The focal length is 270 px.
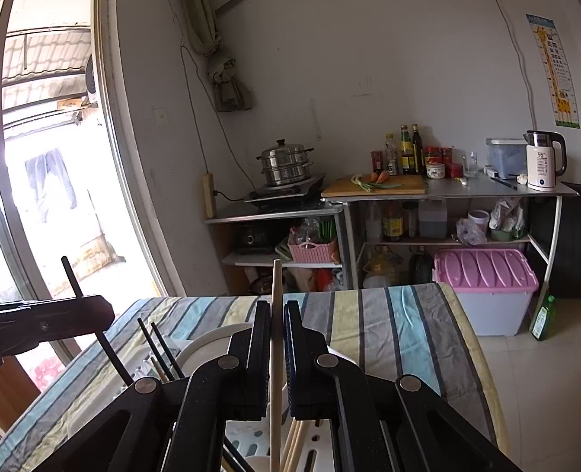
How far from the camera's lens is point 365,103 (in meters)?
1.275

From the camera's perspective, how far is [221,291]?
1492 millimetres

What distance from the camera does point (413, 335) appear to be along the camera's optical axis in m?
0.347

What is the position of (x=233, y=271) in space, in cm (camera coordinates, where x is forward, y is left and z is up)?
(155.1, 33.7, -21.2)

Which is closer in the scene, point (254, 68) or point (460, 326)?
point (460, 326)

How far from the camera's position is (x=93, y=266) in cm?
293.9

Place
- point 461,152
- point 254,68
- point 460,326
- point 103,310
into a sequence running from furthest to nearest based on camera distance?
point 254,68, point 461,152, point 460,326, point 103,310

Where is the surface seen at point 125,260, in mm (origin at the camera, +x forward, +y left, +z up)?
(2935, 2104, -310)

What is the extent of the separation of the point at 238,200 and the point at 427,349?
1.391 meters

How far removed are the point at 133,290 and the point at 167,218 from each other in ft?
5.138

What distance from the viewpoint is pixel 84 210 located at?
223.8 centimetres

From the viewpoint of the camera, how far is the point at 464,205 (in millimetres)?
1229

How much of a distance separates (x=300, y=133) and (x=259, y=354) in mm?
1545

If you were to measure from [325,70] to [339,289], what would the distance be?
3.988ft

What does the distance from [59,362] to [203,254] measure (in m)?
0.949

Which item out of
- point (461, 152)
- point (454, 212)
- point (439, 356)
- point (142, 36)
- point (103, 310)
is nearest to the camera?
point (103, 310)

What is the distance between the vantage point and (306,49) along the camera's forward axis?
126.3 cm

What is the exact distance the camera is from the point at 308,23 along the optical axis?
3.891 feet

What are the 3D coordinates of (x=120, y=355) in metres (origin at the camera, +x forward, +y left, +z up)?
(0.409, 0.332, -0.236)

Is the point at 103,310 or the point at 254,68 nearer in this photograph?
the point at 103,310

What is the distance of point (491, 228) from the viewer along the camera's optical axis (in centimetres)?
108.5

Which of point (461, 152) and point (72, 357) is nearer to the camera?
point (72, 357)

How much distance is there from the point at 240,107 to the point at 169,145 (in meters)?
0.561
